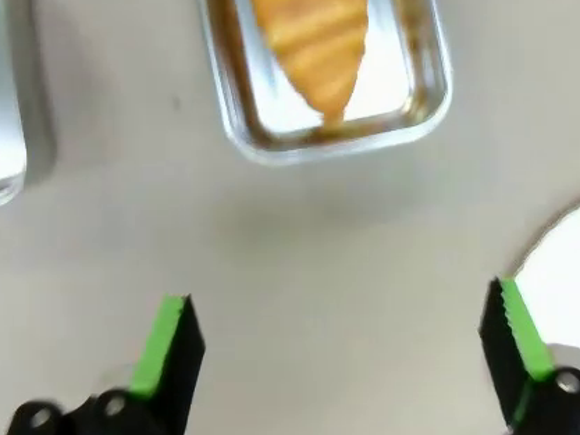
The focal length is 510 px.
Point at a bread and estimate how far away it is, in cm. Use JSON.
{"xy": [306, 6], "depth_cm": 27.5}
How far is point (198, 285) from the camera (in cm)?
34.4
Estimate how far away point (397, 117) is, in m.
0.32
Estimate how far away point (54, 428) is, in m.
0.09
